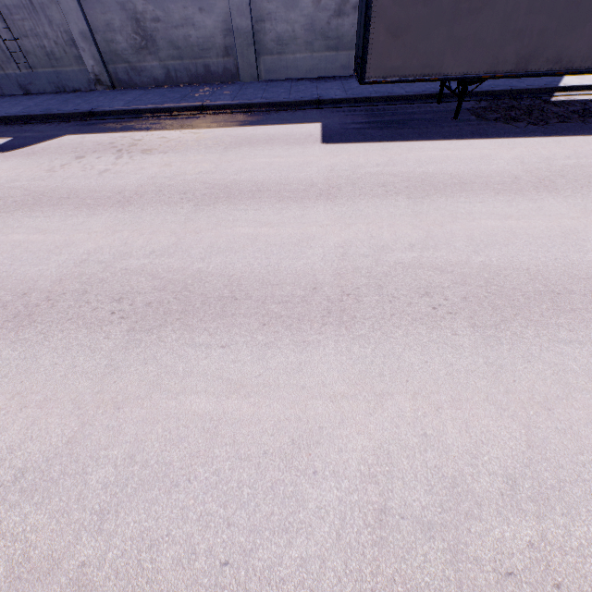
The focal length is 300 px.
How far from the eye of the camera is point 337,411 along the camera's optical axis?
135 inches

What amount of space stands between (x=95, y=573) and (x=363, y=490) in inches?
96.7

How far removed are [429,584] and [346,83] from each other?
17.4 meters

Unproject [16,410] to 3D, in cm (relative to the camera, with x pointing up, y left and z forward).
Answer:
(-140, 344, 364)

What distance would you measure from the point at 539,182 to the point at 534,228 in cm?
218

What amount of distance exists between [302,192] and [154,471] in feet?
20.5

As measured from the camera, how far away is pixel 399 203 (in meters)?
6.64

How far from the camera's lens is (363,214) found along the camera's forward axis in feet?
21.0

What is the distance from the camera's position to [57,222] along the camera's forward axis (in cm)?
683

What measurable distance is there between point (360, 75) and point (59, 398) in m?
11.6

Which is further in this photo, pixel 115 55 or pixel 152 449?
pixel 115 55

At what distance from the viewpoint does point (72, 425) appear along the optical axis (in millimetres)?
3473

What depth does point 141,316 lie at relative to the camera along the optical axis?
15.2ft

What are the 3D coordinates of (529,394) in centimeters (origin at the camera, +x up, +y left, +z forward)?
(-115, -273, 346)

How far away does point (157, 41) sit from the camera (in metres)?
14.9

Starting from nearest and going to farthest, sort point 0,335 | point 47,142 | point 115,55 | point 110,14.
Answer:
point 0,335
point 47,142
point 110,14
point 115,55

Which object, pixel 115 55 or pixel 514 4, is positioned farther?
pixel 115 55

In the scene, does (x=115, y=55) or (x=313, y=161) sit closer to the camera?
(x=313, y=161)

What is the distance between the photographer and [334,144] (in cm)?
941

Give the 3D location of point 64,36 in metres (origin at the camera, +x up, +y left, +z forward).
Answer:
(13.03, 11.63, 14.86)

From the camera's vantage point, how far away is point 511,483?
2855 mm

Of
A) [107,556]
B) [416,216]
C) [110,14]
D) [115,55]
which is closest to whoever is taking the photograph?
[107,556]

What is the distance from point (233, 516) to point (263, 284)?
125 inches
